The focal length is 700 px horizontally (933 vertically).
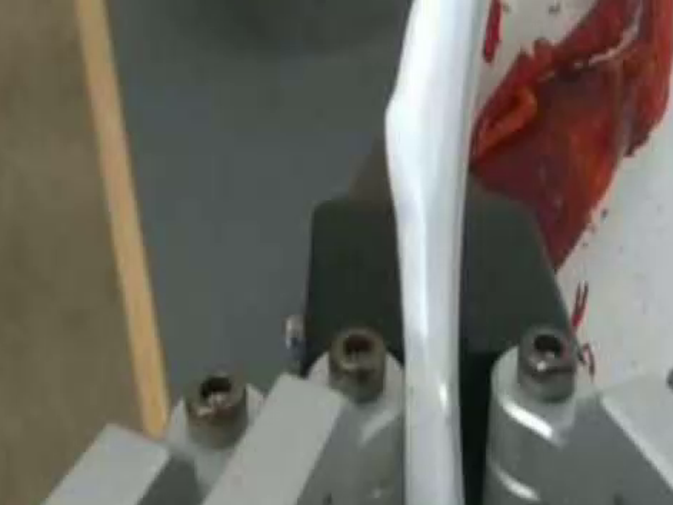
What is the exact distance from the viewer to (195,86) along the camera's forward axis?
451 millimetres

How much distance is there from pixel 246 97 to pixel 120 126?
0.081 metres

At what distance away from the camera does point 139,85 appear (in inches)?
17.45

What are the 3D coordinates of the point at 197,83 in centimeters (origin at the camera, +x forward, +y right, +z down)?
(45.1, -9.1, -8.4)

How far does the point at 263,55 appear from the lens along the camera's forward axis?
0.465 meters

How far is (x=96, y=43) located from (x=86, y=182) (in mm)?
796

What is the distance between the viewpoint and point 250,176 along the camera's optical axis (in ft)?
1.471

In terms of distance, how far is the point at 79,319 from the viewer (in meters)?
1.160

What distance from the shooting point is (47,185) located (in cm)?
117.4

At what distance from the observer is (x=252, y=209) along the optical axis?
0.445 m

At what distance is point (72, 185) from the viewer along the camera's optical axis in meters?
1.182

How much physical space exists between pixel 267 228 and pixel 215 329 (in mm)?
58

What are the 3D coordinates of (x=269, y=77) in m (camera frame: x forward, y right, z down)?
(0.463, -0.045, -0.089)

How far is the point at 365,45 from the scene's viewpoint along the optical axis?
0.482 metres

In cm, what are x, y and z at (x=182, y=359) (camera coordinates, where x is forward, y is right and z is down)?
(42.1, -9.2, 4.7)
